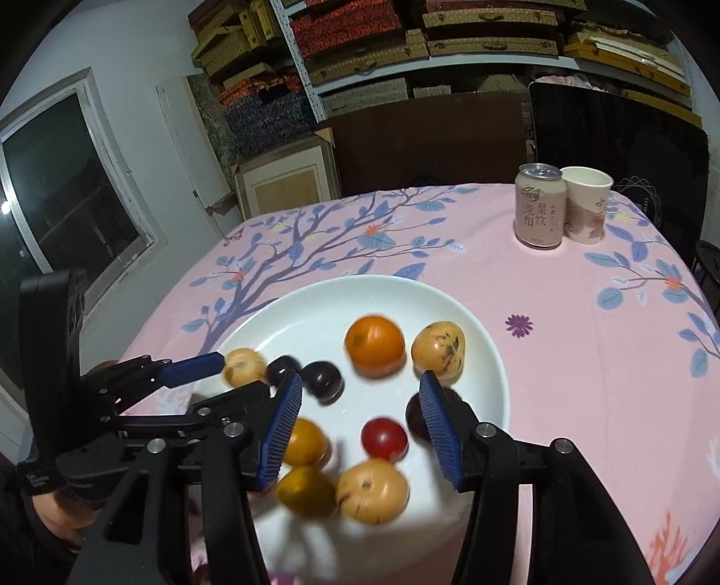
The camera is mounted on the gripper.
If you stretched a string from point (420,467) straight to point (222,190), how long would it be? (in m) about 1.665 metres
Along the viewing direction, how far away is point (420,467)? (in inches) about 6.1 inches
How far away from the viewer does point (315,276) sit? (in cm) about 35.8 centimetres
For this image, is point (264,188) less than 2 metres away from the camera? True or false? true
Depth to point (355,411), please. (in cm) about 20.2 centimetres
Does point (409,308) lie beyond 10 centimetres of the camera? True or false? true
